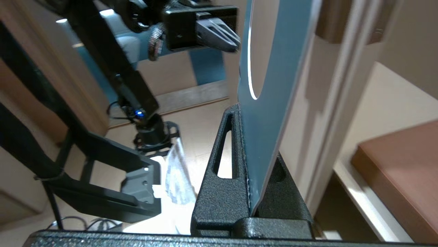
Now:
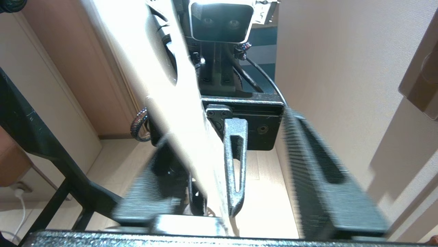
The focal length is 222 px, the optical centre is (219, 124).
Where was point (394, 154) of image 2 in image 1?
[316, 80]
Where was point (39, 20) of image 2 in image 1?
out of view
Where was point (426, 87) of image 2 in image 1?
[320, 22]
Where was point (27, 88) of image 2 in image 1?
out of view
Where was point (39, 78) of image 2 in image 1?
out of view
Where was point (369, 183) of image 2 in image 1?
[306, 111]
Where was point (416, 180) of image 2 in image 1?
[330, 93]
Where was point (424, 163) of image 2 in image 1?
[331, 78]
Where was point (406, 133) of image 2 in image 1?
[318, 62]
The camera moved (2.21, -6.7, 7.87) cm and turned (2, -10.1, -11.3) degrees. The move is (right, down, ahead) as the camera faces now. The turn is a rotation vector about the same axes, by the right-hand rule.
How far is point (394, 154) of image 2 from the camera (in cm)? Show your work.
Same point in image 1: (316, 80)
Lens distortion: small
Corrected for the turn = (316, 80) rotated by (-2, 10.1, 11.3) degrees = (373, 110)
Parallax in y = 110 - 154 = -44 px
Pixels from centre = 110 - 124 = -14 px
Depth = (focal length * move down - pixels from centre * move ahead) / parallax = (222 * (-6.7) - (-14) * 7.87) / (-44) = (-1487.4 - (-110.18)) / (-44) = -1377.22 / (-44) = 31.3 cm
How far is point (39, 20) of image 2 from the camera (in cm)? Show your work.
Same point in image 1: out of view, so can't triangulate
Depth by eye ≈ 102.4 cm
